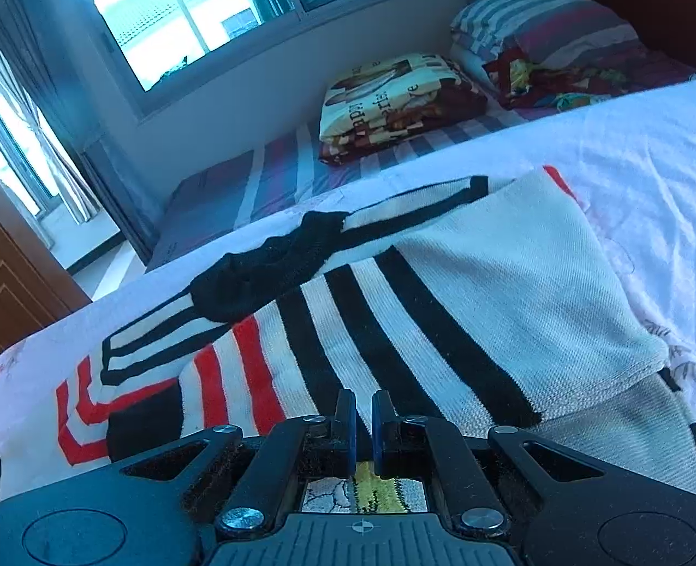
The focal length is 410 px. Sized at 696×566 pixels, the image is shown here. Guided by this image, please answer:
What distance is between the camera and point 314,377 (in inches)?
9.24

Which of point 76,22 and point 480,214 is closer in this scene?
point 480,214

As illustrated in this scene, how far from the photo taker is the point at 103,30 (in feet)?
4.270

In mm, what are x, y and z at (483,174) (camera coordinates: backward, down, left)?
(-337, -97, -119)

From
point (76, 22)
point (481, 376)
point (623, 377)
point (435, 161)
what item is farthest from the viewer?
point (76, 22)

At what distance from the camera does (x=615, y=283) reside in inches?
7.43

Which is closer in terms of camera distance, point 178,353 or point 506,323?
point 506,323

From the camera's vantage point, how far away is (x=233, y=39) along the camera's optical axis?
1.460 m

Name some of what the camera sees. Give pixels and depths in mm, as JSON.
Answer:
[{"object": "black cuff", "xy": [266, 275], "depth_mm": 341}, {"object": "pale bed sheet", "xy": [691, 187], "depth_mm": 227}, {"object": "folded printed blanket", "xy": [397, 100], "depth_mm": 1053}, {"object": "knitted sweater", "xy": [473, 296], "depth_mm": 233}]

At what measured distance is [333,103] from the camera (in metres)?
1.286

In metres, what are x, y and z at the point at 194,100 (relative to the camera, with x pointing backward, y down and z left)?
(-1.552, -0.797, 0.670)

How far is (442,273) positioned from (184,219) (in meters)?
1.331

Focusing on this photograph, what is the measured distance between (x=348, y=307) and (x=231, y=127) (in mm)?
1619

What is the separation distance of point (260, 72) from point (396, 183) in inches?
57.38

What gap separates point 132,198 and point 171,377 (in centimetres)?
162.6

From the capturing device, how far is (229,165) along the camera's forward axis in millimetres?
1636

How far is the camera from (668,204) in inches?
8.92

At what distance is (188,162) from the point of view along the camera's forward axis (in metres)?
1.696
